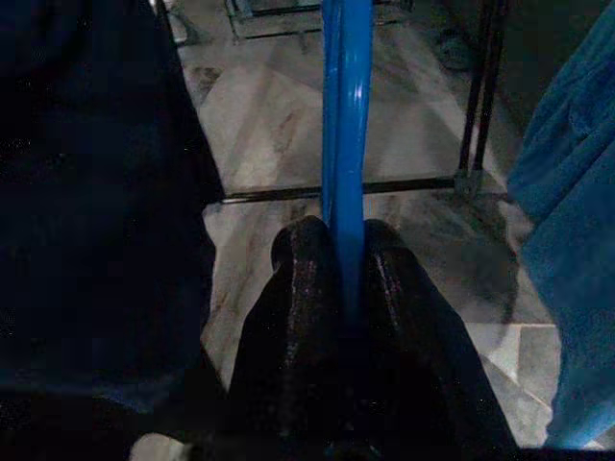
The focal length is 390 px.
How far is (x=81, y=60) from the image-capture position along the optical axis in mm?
185

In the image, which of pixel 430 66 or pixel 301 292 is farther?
pixel 430 66

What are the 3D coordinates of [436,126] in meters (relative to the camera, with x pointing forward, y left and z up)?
(0.954, -0.319, 0.247)

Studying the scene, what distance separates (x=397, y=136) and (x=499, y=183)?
0.26 m

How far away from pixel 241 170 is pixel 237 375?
92.1 centimetres

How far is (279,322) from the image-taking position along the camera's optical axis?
0.06m

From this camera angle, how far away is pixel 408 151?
3.027ft

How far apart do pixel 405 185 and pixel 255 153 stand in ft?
1.26

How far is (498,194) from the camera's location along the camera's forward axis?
84.9 centimetres

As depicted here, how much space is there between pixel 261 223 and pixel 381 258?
0.81 metres

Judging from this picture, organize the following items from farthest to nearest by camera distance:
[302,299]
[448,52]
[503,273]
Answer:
[448,52] > [503,273] > [302,299]

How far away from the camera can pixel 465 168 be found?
0.83 metres

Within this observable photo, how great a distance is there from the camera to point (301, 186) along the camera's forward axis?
2.974 ft

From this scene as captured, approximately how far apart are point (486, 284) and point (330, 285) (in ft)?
2.53

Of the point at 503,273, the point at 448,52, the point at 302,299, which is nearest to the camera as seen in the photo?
the point at 302,299

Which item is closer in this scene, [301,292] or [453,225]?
[301,292]

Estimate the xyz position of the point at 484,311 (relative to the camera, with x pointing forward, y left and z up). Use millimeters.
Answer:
(722, -331, -158)

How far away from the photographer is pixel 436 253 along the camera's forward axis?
0.79 meters

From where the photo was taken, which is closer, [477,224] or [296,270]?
[296,270]

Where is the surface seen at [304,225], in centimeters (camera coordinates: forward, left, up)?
(8.4, 0.1, 0.0)

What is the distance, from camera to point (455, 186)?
84.5 centimetres

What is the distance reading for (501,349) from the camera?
2.248 feet

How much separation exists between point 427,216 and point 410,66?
19.32 inches
